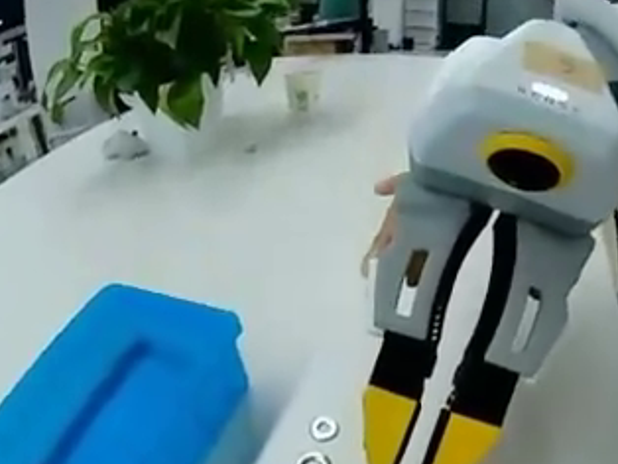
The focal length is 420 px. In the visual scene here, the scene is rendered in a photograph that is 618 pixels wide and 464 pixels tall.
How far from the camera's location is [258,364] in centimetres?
26.2

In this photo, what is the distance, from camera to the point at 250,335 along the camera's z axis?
11.33 inches

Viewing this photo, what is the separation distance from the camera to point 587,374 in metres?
0.21

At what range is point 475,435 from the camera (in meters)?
0.13

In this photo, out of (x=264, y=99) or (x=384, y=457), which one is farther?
(x=264, y=99)

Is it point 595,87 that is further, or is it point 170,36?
point 170,36

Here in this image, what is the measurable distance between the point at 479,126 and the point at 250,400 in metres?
0.20

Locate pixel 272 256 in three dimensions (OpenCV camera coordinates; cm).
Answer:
(-3.3, 2.1, 37.0)

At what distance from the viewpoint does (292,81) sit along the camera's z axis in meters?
0.75

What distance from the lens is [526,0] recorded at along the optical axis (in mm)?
4546

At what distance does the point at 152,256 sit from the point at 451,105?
1.182 ft

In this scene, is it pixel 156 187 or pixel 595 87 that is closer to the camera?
pixel 595 87

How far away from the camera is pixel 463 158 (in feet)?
0.39

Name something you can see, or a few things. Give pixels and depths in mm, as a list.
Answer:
- potted plant (184, 26): 476 mm

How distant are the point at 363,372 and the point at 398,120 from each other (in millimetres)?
546

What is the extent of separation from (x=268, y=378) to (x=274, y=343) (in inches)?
1.22

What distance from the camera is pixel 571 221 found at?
0.12 meters

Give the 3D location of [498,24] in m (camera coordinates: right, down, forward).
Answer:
(2.456, -3.063, 4.890)
